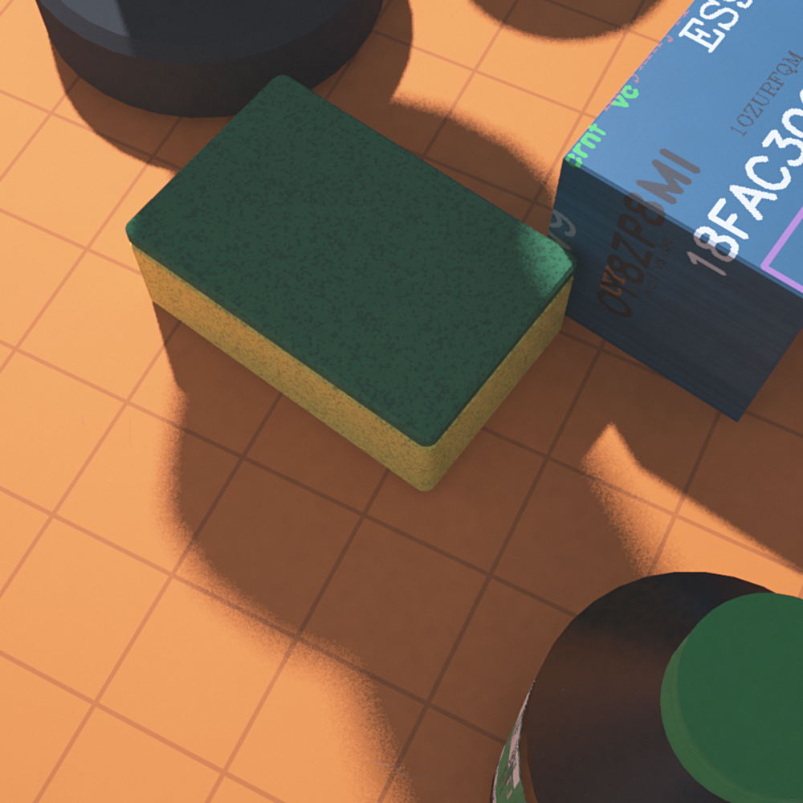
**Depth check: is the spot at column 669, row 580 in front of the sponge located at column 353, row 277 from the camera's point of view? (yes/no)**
Yes

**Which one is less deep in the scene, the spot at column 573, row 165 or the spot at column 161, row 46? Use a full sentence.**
In this photo, of the spot at column 573, row 165 and the spot at column 161, row 46, the one closer to the camera is the spot at column 573, row 165.

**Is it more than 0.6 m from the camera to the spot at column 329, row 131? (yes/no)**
No

